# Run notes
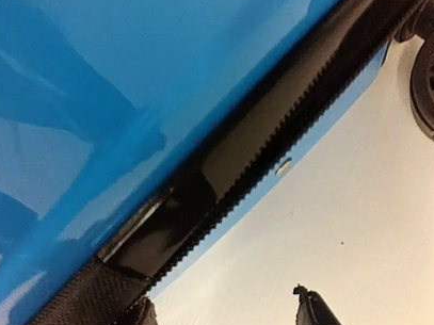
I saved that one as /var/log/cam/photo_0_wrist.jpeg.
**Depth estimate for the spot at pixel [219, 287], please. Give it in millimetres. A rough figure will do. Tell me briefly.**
192 millimeters from the camera.

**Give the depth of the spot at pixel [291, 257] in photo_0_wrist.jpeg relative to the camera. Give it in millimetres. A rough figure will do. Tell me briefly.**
It's roughly 186 millimeters from the lens.

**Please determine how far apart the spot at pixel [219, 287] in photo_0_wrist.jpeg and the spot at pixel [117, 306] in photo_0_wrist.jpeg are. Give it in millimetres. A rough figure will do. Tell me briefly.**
The distance is about 121 millimeters.

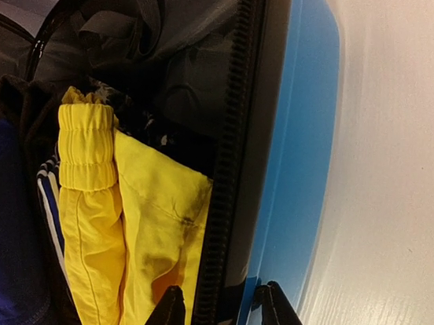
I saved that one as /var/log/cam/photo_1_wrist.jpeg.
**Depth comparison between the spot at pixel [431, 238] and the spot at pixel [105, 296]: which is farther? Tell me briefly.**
My answer is the spot at pixel [105, 296].

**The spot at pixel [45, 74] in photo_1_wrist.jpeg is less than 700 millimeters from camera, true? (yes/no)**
Yes

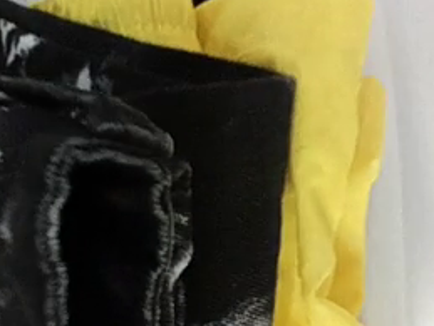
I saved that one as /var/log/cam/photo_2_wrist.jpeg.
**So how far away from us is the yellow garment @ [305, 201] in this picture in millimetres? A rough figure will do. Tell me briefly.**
Close to 148 millimeters.

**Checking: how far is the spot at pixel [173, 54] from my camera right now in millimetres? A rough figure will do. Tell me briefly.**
156 millimeters from the camera.

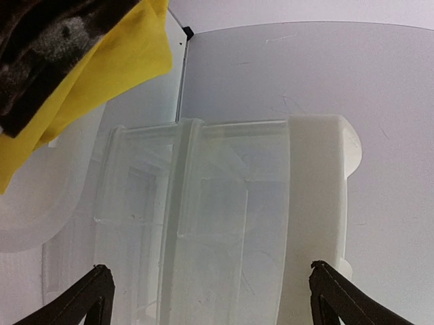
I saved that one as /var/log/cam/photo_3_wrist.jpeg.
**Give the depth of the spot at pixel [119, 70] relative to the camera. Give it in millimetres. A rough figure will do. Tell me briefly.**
It's roughly 94 millimeters from the lens.

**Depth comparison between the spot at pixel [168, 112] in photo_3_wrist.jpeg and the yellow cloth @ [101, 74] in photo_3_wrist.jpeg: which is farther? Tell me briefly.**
The spot at pixel [168, 112] in photo_3_wrist.jpeg sits farther back.

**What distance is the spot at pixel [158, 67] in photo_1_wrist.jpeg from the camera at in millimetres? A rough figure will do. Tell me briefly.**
Roughly 214 millimeters.

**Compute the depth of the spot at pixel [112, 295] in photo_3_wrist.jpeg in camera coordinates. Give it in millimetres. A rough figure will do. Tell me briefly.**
Somewhere near 93 millimeters.

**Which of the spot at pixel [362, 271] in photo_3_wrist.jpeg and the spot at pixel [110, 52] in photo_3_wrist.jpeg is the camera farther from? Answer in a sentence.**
The spot at pixel [362, 271] in photo_3_wrist.jpeg is the more distant one.

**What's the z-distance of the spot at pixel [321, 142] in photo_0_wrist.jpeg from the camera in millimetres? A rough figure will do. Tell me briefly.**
It's about 194 millimeters away.

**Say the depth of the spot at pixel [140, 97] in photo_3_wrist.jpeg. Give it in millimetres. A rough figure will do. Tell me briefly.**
Approximately 308 millimeters.

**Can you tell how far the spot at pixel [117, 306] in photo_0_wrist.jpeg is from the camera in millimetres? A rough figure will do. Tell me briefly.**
Roughly 78 millimeters from the viewpoint.

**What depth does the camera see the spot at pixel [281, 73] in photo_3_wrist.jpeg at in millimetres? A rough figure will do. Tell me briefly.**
Maybe 404 millimeters.

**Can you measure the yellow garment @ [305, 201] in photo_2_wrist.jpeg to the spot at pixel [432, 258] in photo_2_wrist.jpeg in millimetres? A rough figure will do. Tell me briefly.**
Somewhere around 144 millimeters.

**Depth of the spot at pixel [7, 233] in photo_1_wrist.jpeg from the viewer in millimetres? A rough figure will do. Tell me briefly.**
119 millimeters.

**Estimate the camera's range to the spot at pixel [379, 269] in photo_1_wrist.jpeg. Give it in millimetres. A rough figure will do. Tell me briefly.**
Around 132 millimeters.

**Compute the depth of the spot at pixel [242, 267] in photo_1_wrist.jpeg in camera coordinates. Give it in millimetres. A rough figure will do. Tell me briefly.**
Looks like 68 millimeters.

